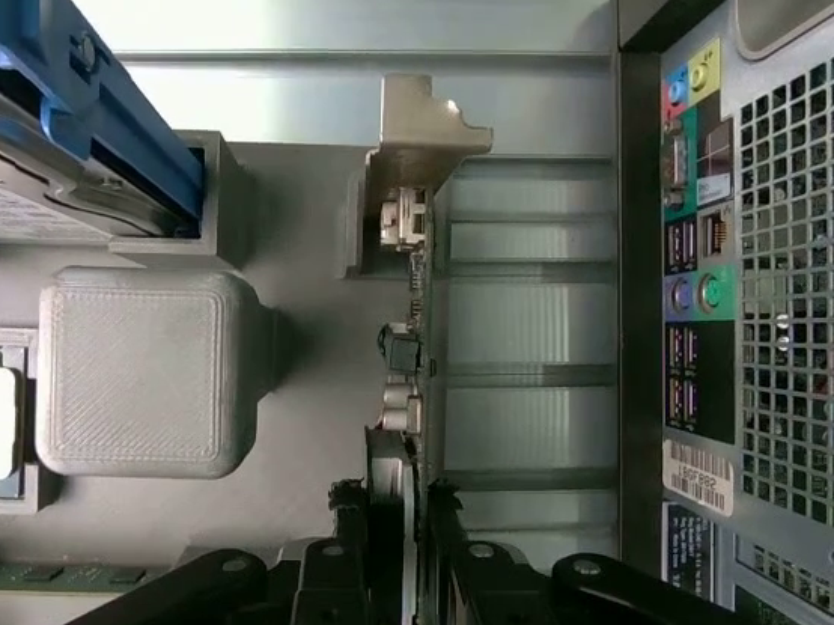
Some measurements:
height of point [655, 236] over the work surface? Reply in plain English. Its height is 0.018 m.
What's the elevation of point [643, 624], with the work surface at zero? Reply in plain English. It's 0.135 m up.
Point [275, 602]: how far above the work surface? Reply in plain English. Its height is 0.122 m.
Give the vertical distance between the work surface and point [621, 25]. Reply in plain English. Its height is 0.019 m.
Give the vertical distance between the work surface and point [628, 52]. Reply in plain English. It's 0.018 m up.
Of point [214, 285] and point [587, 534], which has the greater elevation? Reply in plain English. Point [214, 285] is higher.
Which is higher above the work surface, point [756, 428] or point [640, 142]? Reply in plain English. It's point [756, 428].
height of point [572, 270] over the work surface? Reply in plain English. Its height is 0.000 m.
